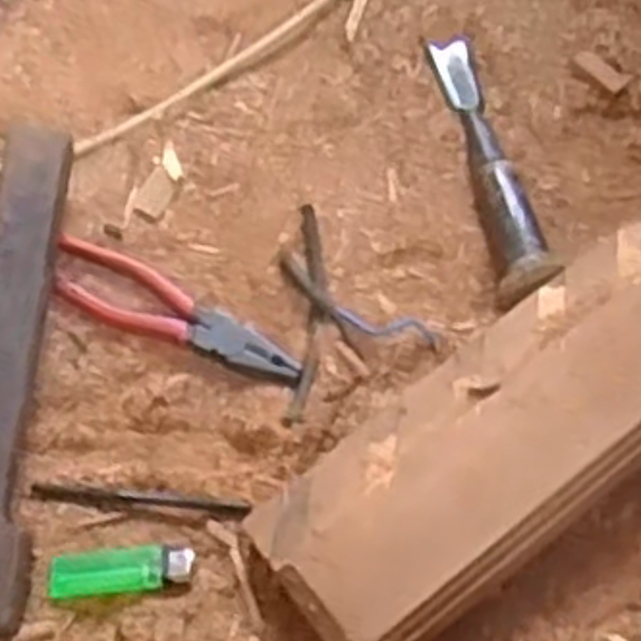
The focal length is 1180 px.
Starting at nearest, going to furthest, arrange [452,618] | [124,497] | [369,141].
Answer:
[452,618] → [124,497] → [369,141]

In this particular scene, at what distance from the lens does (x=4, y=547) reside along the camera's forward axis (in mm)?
703

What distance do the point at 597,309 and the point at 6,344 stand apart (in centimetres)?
36.6

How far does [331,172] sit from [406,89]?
0.093 metres

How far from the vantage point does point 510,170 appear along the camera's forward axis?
2.611 ft

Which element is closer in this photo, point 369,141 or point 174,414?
point 174,414

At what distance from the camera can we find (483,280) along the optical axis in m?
0.794

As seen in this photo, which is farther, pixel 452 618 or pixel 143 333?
pixel 143 333

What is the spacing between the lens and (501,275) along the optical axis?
785 millimetres

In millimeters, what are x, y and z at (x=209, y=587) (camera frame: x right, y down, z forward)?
(-64, 154, 708)

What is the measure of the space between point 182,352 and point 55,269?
4.13 inches

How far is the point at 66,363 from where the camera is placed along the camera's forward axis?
78.2 centimetres

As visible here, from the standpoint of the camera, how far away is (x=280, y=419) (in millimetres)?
744

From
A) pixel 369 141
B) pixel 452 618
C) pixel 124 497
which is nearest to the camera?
pixel 452 618

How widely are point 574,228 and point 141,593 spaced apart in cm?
37.2

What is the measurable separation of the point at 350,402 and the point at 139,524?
147 mm

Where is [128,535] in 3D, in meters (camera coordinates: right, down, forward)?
(-0.115, 0.128, 0.730)

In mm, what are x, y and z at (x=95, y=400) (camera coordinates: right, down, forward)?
(-144, 51, 774)

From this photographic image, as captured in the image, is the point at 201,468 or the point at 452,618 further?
the point at 201,468

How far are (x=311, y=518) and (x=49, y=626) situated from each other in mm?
165

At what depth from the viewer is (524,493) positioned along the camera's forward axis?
2.225 ft

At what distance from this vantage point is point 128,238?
81.8cm

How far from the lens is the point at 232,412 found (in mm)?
763
